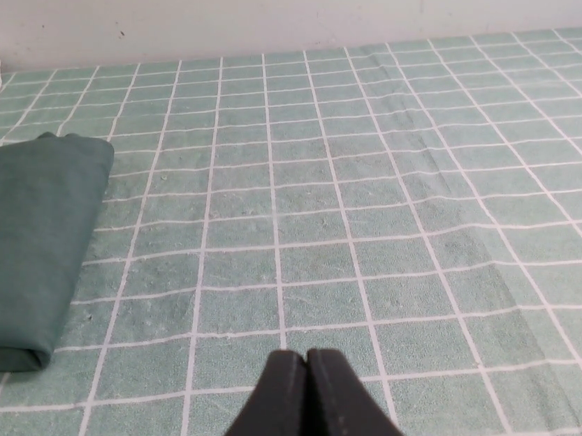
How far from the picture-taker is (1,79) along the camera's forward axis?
0.705 meters

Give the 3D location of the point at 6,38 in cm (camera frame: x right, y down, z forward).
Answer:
(-32.7, -20.7, 73.5)

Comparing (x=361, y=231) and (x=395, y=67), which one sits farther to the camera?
(x=395, y=67)

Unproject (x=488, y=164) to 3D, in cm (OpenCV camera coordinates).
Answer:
(15.3, -4.1, 49.7)

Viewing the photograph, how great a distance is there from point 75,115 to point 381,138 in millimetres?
302

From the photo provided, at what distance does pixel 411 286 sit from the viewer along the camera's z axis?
375mm

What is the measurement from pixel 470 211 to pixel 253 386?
8.30 inches

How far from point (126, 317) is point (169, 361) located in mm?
47

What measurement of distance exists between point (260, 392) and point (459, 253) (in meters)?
0.323

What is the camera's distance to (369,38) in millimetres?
760

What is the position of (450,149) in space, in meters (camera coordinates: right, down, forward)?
(0.131, -0.056, 0.524)

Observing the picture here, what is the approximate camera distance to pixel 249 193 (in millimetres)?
478

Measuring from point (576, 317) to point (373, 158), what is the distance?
0.716 ft

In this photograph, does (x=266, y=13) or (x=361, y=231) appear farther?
(x=266, y=13)

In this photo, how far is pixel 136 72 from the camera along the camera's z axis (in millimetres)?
723

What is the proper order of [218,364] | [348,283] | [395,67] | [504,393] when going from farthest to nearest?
[395,67], [348,283], [218,364], [504,393]

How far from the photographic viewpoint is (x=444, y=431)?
28.6 centimetres

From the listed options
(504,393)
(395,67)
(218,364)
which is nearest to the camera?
(504,393)

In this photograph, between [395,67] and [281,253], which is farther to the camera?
[395,67]

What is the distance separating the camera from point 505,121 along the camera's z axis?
0.563 meters

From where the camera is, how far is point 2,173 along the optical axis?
0.416 metres

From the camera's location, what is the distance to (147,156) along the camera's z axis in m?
0.540

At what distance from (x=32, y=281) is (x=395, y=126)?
1.130 ft
